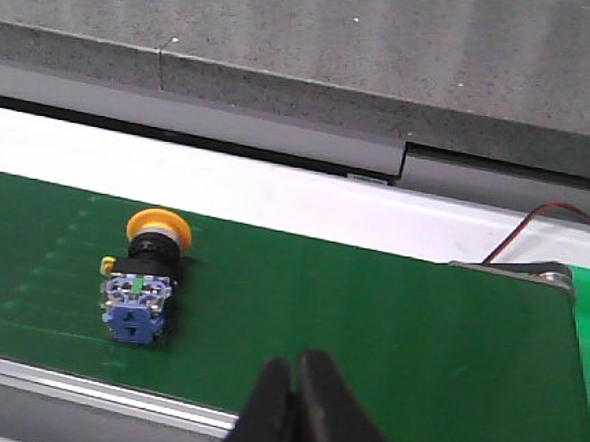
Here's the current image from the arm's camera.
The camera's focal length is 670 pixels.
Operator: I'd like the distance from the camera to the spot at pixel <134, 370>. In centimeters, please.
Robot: Approximately 34.4 centimeters.
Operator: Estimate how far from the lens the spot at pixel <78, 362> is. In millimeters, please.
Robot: Approximately 344 millimeters.
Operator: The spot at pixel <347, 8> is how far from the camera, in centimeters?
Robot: Approximately 72.8 centimeters.
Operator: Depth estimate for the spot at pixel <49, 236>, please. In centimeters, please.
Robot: Approximately 42.1 centimeters.
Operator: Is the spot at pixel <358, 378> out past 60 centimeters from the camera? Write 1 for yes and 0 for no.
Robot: 0
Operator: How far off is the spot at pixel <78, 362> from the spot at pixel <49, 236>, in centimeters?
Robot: Approximately 10.7 centimeters.
